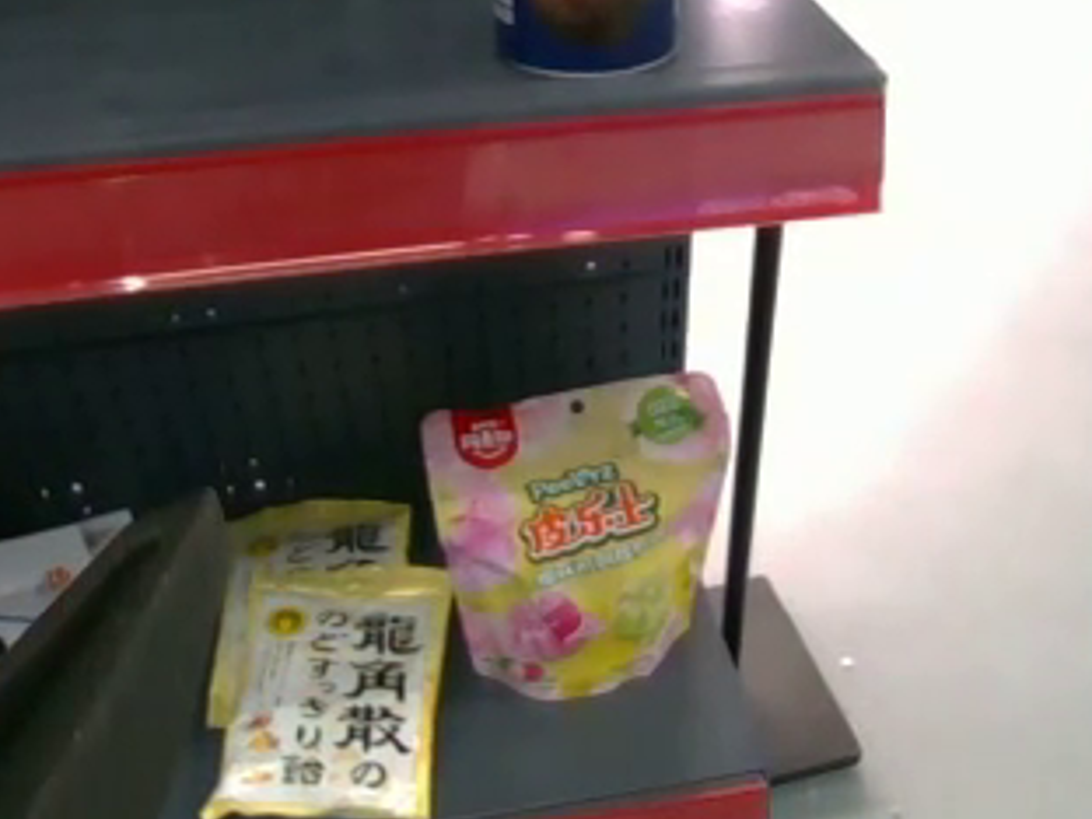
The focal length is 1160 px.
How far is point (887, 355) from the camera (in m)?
1.936
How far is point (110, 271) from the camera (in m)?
0.368
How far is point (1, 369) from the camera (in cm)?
74.9
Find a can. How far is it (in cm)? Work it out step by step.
Pixel: (565, 8)
Edge pixels: (495, 8), (677, 8)
Size in the image = 677 − 495 = 182 px
True size ≈ 6.2 cm
Distance from the camera = focal length × true size ÷ size in the image = 1160 × 6.2 ÷ 182 = 39.5 cm
